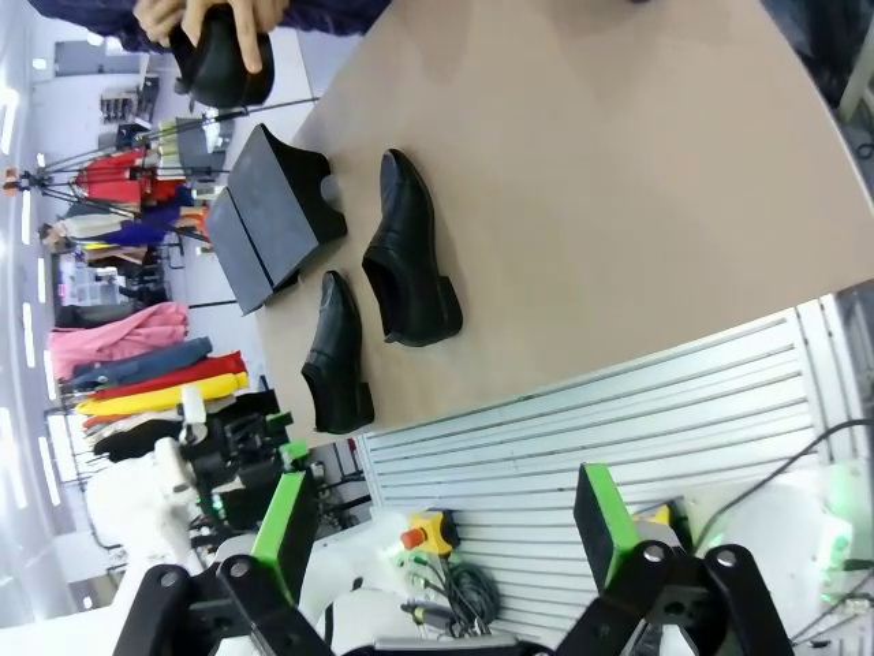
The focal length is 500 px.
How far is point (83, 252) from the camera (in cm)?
350.6
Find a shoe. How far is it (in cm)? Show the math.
Location: (419, 310)
Endpoints: (363, 259), (433, 240)
Apparent size = sqrt((433 - 363)^2 + (259 - 240)^2) = 73 px
Physical size ≈ 9.3 cm
Depth = focal length * physical size / apparent size = 500 * 9.3 / 73 = 63.7 cm
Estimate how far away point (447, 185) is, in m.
0.614
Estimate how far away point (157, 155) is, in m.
3.131
